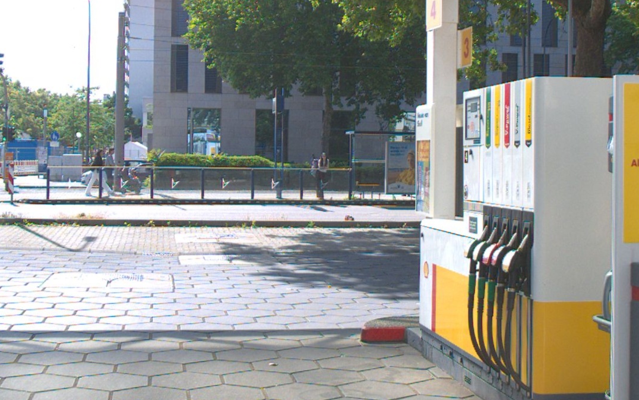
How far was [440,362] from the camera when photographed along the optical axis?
23.6 ft

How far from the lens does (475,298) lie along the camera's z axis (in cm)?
652

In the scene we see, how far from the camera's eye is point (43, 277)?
12144 mm

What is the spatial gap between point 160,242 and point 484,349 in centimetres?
1181

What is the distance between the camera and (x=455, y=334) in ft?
22.5

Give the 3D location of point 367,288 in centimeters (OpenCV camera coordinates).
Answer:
(59, 102, 1174)

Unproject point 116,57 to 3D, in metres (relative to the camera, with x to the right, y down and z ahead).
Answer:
(-8.51, -5.68, 39.76)

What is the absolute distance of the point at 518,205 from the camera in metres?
5.71

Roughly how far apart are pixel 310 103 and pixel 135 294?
60958 mm

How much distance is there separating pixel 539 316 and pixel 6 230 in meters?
15.1

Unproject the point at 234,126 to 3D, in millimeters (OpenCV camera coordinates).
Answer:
(-6256, -5190, 70542)

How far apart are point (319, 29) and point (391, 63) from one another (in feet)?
17.1

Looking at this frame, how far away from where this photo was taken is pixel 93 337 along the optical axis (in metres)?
8.17

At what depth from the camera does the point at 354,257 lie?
15587mm

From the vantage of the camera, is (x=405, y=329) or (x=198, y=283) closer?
(x=405, y=329)

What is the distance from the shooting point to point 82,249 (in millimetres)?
16034

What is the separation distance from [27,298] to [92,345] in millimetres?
2836

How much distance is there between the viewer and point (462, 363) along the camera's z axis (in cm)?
681

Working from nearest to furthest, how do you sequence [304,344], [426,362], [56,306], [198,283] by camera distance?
1. [426,362]
2. [304,344]
3. [56,306]
4. [198,283]

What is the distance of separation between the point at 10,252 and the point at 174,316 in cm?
686

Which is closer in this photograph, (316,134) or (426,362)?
(426,362)

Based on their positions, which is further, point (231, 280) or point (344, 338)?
point (231, 280)

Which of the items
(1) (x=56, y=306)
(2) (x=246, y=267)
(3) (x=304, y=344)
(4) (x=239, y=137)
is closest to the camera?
(3) (x=304, y=344)
